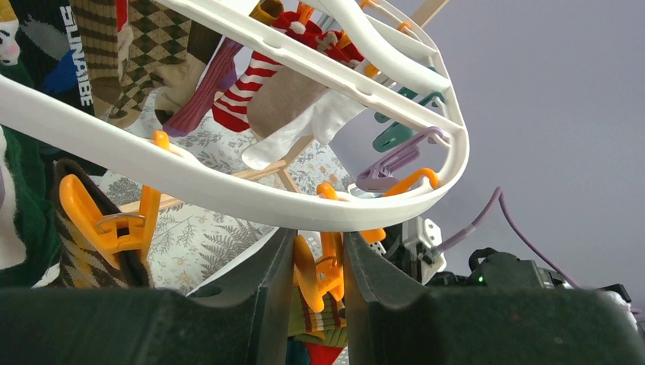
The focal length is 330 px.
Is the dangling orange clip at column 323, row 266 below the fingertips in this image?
yes
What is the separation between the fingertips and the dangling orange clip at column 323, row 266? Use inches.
0.8
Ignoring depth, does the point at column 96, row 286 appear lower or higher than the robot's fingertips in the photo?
lower
